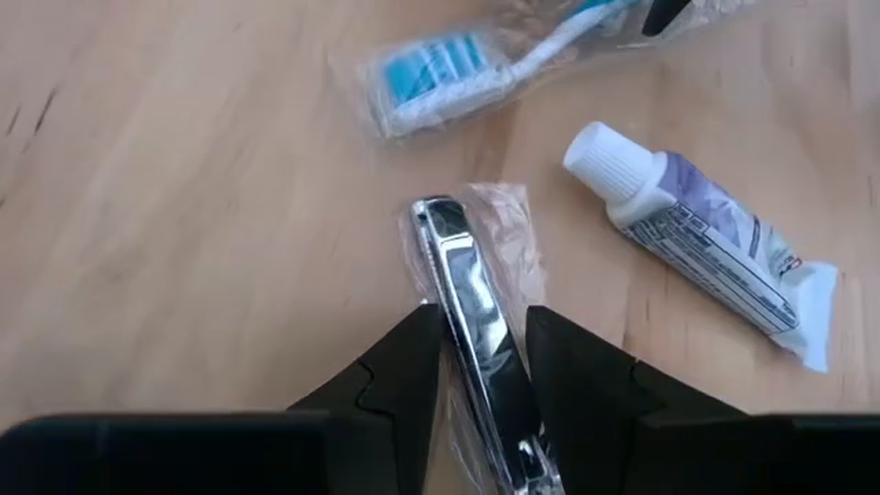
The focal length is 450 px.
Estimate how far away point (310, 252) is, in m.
0.105
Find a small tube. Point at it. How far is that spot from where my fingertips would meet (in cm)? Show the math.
Where the fingertips would meet: at (484, 329), depth ~ 11.0 cm
Small tube: at (674, 211), depth ~ 11.4 cm
Ahead = object depth - fingertip depth = 11.4 - 11.0 = 0.4 cm
Right of the fingertips ~ 4.9 cm
Down from the fingertips ~ -2.9 cm
Distance = sqrt(ahead**2 + right**2 + down**2) = sqrt(0.4**2 + 4.9**2 + (-2.9)**2) = 5.7 cm
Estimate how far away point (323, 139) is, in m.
0.113
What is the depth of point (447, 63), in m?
0.113
